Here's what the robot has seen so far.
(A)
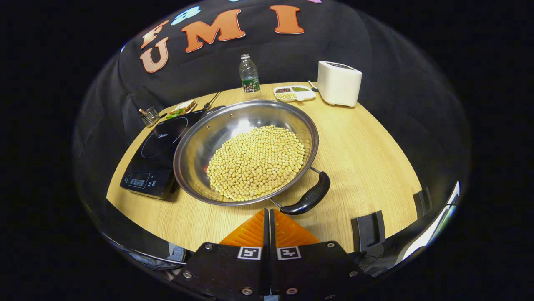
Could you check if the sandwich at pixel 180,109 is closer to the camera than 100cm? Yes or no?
yes

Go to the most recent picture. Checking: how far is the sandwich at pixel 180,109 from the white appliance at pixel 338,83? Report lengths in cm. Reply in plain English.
I get 62cm.

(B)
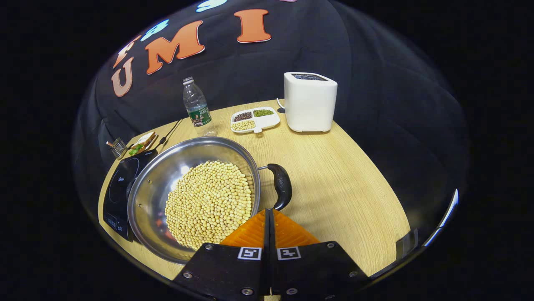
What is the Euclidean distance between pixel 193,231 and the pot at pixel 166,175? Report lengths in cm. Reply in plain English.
My estimate is 16cm.

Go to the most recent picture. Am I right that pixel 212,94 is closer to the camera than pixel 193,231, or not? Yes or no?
no

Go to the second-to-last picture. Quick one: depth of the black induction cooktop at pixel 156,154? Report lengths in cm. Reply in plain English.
It's about 26cm away.

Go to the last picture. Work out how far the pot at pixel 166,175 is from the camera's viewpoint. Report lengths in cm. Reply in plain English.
Around 24cm.

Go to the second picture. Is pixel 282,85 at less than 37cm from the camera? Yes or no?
no

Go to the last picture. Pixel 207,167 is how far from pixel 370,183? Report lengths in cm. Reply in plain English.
It comes to 35cm.

